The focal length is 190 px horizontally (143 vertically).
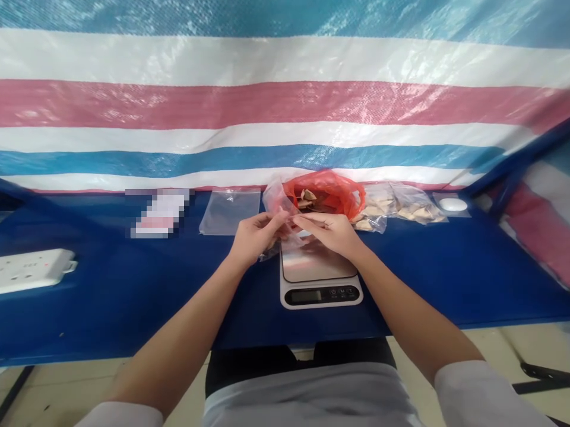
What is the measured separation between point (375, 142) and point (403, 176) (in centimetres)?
19.9

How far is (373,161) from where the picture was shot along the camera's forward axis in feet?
1.369

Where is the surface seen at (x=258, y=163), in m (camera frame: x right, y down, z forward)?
(-0.058, -0.150, 0.432)

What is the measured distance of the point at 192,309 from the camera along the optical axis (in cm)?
25.2

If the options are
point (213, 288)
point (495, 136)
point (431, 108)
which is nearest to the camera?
point (213, 288)

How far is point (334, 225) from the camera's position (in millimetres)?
279

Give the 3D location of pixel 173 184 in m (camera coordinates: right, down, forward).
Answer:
(-0.266, -0.093, 0.485)

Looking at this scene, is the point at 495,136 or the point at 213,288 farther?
the point at 495,136

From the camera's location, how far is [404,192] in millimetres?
431

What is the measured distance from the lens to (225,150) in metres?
0.393

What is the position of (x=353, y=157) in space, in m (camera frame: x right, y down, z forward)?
(0.152, -0.163, 0.400)

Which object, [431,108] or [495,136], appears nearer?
[431,108]

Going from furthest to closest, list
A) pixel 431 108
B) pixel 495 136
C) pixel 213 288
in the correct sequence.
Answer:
pixel 495 136, pixel 431 108, pixel 213 288

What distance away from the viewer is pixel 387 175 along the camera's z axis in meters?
0.474

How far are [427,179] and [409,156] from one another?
5.15 inches

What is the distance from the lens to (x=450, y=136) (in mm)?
358

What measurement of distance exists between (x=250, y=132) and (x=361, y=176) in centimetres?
29.0

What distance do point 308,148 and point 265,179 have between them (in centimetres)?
14.1

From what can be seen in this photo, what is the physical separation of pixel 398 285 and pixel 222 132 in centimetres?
42.7

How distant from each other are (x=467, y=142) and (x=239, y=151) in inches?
19.44

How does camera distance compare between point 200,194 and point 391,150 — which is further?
point 200,194

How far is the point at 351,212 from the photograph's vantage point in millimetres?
399

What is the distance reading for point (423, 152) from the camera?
0.404 m
